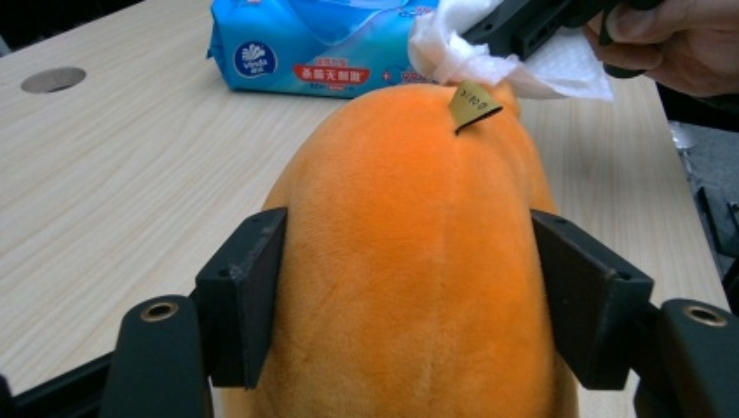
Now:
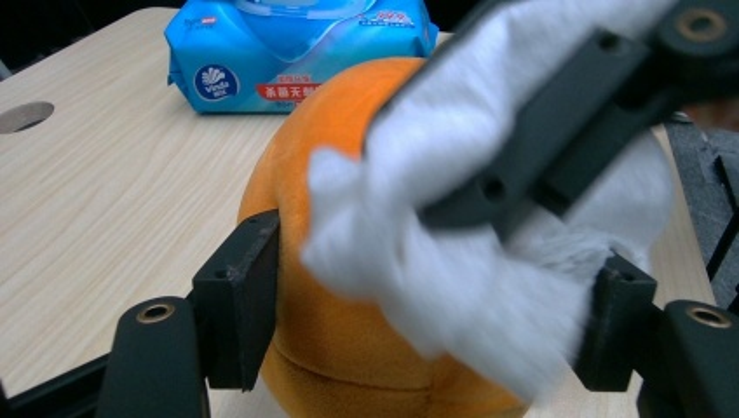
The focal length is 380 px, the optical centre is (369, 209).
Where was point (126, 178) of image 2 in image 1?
[161, 142]
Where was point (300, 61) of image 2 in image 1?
[339, 45]
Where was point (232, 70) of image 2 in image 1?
[272, 48]
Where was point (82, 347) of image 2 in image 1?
[125, 290]
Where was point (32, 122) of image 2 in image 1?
[63, 86]
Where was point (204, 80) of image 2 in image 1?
[244, 56]
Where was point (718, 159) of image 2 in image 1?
[701, 190]
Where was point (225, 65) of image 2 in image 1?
[266, 43]
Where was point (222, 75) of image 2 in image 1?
[262, 53]
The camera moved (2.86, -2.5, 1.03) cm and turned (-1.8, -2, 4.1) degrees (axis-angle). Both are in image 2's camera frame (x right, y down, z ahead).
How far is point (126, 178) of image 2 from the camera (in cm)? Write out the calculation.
Match in image 1: (161, 142)
Lens distortion: small
Corrected for the turn = (161, 142) rotated by (1.8, 2, -4.1) degrees = (172, 145)
Shift in x = 172 - 126 = 46 px
Pixels from centre = 172 - 369 = -197 px
Depth = (focal length · move right - pixels from centre · move ahead) / shift = (380 · 2.86 - (-197) · 1.03) / 46 = (1086.8 - (-202.91)) / 46 = 1289.71 / 46 = 28.0 cm
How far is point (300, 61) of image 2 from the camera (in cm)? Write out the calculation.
Match in image 1: (339, 45)
Lens distortion: small
Corrected for the turn = (339, 45) rotated by (1.8, 2, -4.1) degrees = (340, 33)
Shift in x = 340 - 300 = 40 px
Pixels from centre = 340 - 369 = -29 px
Depth = (focal length · move right - pixels from centre · move ahead) / shift = (380 · 2.86 - (-29) · 1.03) / 40 = (1086.8 - (-29.87)) / 40 = 1116.67 / 40 = 27.9 cm
